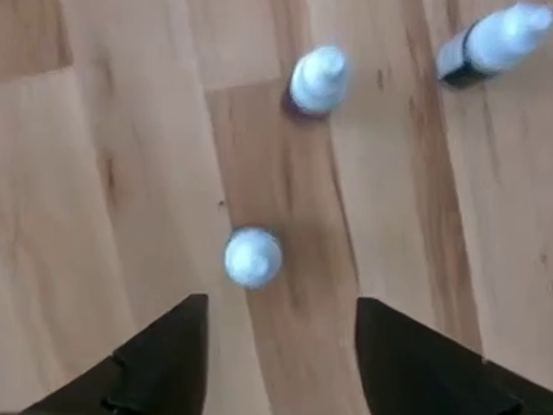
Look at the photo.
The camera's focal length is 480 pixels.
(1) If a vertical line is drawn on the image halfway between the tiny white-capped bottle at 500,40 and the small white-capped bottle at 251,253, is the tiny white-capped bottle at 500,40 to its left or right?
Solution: right
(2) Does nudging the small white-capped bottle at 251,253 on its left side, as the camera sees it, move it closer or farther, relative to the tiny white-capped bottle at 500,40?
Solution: closer
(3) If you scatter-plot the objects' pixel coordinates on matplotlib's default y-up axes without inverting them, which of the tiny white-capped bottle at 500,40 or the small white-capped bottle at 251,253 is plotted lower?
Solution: the tiny white-capped bottle
